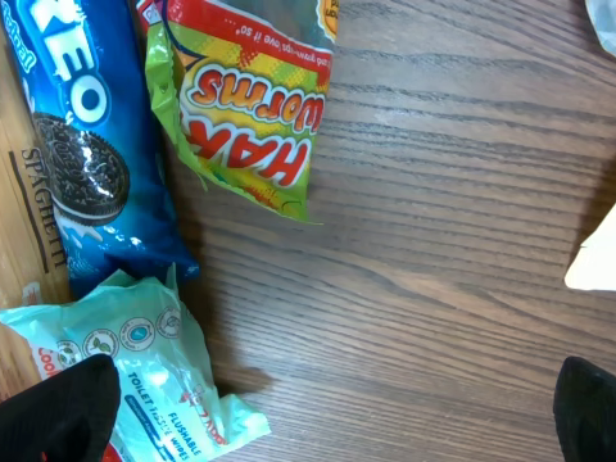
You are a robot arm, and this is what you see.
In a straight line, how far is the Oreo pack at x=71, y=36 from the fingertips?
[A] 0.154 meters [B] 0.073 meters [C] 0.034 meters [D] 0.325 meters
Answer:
A
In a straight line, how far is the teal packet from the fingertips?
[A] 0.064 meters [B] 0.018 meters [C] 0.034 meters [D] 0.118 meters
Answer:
D
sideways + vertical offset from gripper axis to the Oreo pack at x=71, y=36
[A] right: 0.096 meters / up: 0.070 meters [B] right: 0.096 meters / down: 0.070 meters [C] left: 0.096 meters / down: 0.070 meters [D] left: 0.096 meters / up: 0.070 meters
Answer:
D
